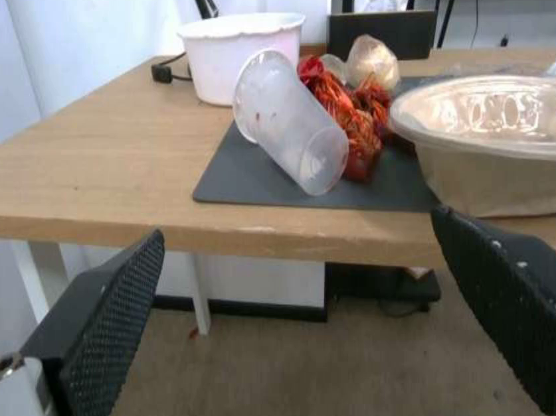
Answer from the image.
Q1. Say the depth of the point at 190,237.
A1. 29.0 centimetres

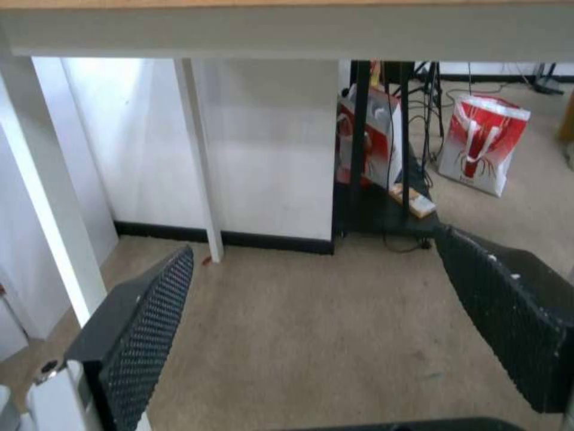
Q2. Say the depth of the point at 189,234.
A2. 119.4 centimetres

